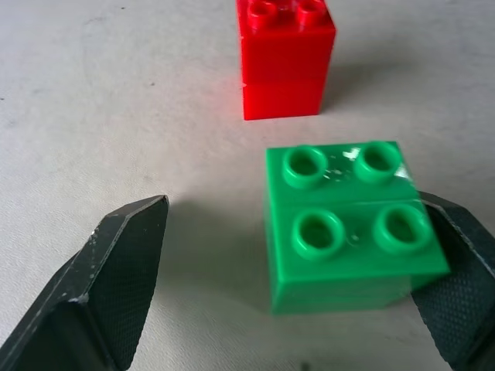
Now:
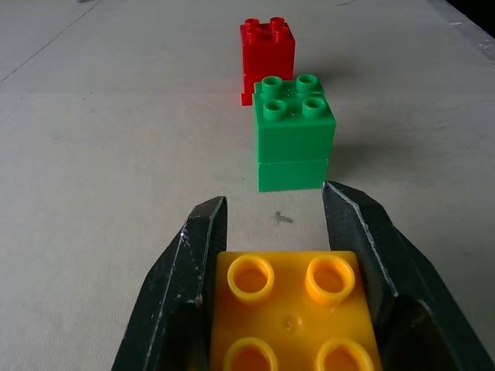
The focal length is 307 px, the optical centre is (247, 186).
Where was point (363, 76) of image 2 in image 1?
[441, 62]
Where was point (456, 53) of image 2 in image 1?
out of view
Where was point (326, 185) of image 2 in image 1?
on the gripper
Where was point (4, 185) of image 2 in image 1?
out of view
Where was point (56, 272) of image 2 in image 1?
out of view
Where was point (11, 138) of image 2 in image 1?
out of view
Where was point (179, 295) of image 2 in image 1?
on the gripper
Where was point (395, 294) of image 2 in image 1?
on the gripper
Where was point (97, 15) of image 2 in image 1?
out of view
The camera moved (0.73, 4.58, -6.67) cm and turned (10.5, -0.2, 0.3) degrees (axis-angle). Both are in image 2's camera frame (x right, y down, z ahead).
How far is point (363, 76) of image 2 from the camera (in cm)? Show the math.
Match in image 1: (441, 62)
Lens distortion: small
Without the rotation = (441, 62) rotated by (-10.5, 0.2, -0.3) degrees = (431, 122)
Parallax in x = 431 - 363 = 68 px
Pixels from centre = 431 - 247 = 184 px
Depth = (focal length · move right - pixels from centre · move ahead) / parallax = (307 · 0.73 - 184 · (-6.67)) / 68 = (224.11 - (-1227.28)) / 68 = 1451.39 / 68 = 21.3 cm
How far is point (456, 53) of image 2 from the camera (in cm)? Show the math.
Match in image 1: out of view, so can't triangulate
Depth ≈ 23.0 cm
